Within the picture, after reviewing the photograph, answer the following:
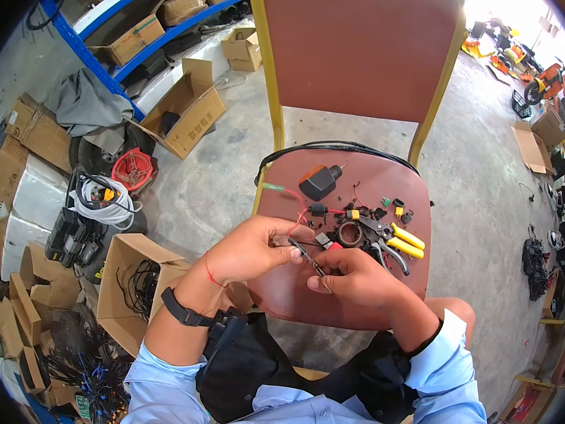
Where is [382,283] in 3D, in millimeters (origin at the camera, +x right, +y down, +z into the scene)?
(130, 93, 251)

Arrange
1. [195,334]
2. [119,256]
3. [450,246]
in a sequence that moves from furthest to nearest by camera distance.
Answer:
[450,246] → [119,256] → [195,334]

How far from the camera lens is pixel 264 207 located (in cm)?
47.0

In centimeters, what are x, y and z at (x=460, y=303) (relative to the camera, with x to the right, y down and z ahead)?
(33.9, 17.4, 28.2)

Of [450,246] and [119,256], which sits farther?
[450,246]

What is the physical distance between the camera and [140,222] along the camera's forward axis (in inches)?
32.69

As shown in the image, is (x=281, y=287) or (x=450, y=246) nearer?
(x=281, y=287)

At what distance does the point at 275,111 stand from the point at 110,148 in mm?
1081

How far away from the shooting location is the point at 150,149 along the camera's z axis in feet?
3.501

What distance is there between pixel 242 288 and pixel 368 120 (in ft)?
3.234

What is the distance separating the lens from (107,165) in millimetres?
960

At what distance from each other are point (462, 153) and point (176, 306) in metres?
1.384

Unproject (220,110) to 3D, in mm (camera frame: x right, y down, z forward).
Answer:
(-352, -571, 1098)

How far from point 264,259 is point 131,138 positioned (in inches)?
47.31

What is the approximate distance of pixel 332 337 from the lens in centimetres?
73.9

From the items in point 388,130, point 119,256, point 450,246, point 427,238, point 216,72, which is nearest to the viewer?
point 427,238

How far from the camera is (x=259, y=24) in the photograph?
0.288 meters

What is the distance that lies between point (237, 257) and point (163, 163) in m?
1.128

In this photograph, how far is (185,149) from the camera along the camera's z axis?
103.1cm

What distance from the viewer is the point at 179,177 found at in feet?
3.473

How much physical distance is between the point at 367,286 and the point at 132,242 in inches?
31.68

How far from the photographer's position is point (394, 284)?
0.251 m

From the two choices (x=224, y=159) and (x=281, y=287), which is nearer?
(x=281, y=287)
